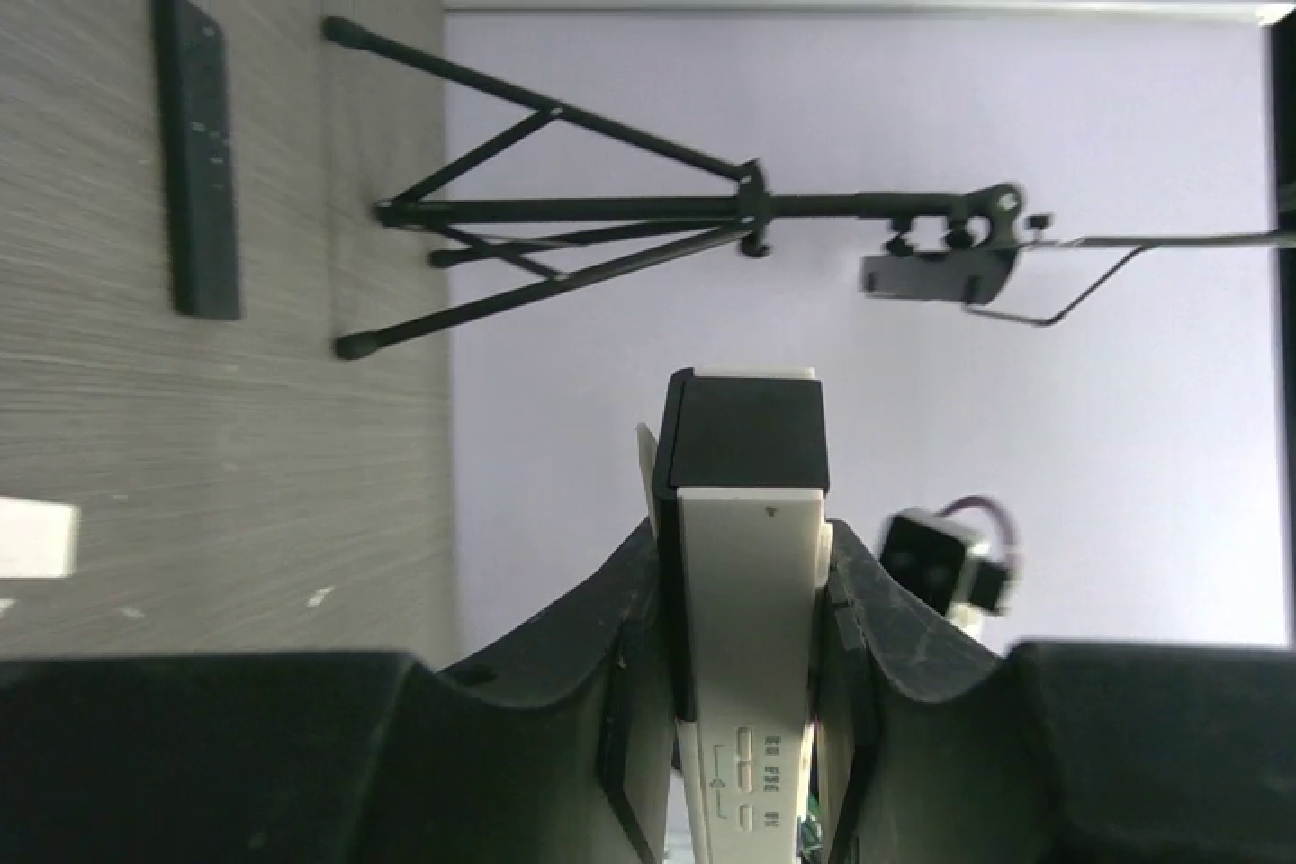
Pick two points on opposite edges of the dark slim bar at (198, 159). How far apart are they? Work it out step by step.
True span: about 3.2 cm
Endpoints: (163, 162), (231, 157)
Span in the image = sqrt((231 - 163)^2 + (162 - 157)^2) = 68 px
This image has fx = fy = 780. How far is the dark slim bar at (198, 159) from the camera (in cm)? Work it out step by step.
Distance from the camera = focal length * true span / span in the image = 780 * 3.2 / 68 = 36.7 cm
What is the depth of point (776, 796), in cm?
13.9
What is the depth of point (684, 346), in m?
0.836
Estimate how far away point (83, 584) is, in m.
0.310
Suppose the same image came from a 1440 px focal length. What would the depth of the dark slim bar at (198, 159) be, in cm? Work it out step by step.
Distance from the camera = focal length * true span / span in the image = 1440 * 3.2 / 68 = 67.8 cm
